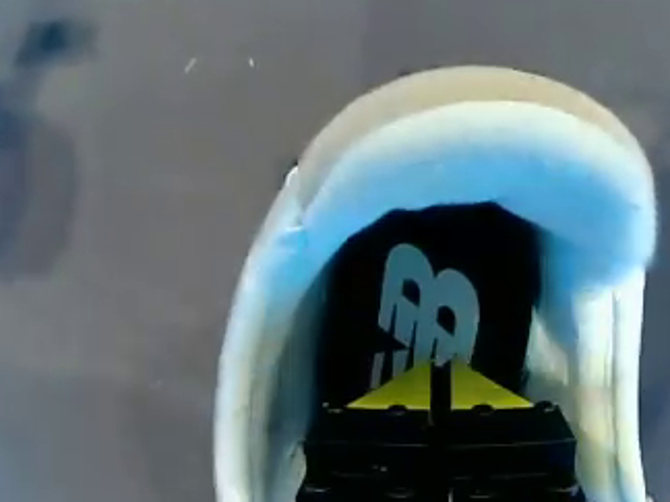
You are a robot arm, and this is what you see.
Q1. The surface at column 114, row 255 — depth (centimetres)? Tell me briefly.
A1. Roughly 16.5cm from the viewpoint.

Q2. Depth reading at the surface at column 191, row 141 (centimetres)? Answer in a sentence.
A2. It's 16.2cm away.

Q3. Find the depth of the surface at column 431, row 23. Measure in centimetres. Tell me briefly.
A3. 15.6cm, roughly.

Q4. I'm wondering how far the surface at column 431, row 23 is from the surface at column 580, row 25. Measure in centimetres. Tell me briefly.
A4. approx 7.0cm

